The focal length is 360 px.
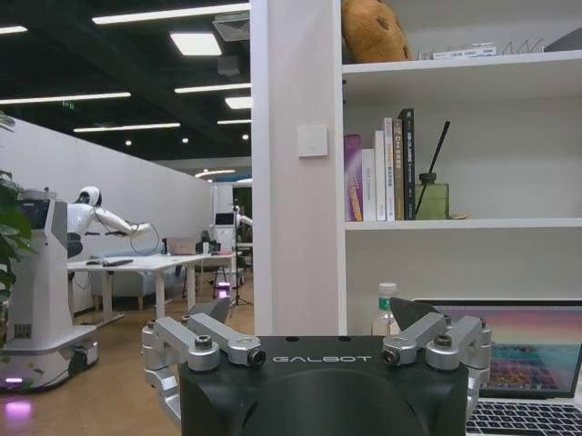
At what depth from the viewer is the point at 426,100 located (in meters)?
0.954

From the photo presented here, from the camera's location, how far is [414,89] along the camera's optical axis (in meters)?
0.880

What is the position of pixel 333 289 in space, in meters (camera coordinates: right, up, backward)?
(0.119, -0.192, -1.036)

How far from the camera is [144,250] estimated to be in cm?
461.1

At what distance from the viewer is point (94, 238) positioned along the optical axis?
425.0 centimetres

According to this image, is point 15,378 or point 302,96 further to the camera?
point 15,378

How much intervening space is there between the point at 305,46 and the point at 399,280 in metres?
0.726

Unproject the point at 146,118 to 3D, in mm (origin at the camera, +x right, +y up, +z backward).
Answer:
(-2714, 1957, -6671)

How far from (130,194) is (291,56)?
4.693m

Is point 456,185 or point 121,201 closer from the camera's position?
point 456,185

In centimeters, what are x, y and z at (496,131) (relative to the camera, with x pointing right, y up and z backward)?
(55.5, 25.0, -96.8)

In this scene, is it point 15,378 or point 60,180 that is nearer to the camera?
point 15,378

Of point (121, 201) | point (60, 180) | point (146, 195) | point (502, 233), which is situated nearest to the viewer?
point (502, 233)

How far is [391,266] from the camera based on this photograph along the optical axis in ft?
3.295

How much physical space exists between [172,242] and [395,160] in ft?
13.742

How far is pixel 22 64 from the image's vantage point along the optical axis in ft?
19.100

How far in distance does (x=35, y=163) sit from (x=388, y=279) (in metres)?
4.050

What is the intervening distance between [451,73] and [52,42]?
613.1cm

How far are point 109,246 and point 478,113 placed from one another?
4482 millimetres

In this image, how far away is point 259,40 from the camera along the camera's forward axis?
104.8 cm

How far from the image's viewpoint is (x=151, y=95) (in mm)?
6397

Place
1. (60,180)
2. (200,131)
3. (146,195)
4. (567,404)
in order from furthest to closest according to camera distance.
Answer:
(200,131) → (146,195) → (60,180) → (567,404)

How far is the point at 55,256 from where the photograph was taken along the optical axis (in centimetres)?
240.7
